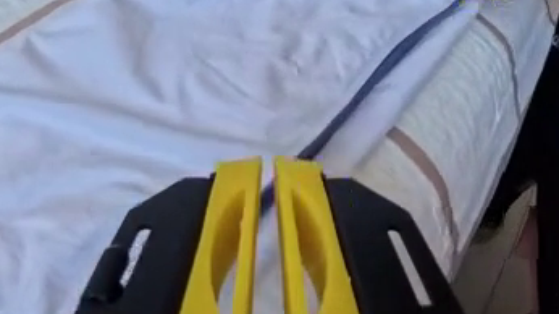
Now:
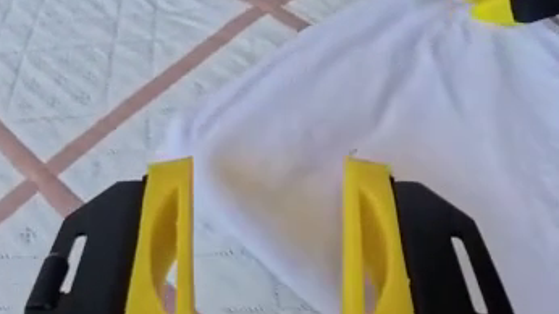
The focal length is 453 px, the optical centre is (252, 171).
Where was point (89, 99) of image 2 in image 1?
out of view
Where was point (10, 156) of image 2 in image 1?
out of view
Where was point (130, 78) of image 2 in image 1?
out of view
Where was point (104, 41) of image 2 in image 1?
out of view
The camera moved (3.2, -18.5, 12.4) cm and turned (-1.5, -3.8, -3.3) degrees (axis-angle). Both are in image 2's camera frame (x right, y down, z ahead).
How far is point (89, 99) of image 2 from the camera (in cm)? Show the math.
Match in image 1: out of view, so can't triangulate
Depth ≈ 25.0 cm
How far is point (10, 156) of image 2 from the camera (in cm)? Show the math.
Match in image 1: out of view, so can't triangulate
Depth ≈ 22.9 cm
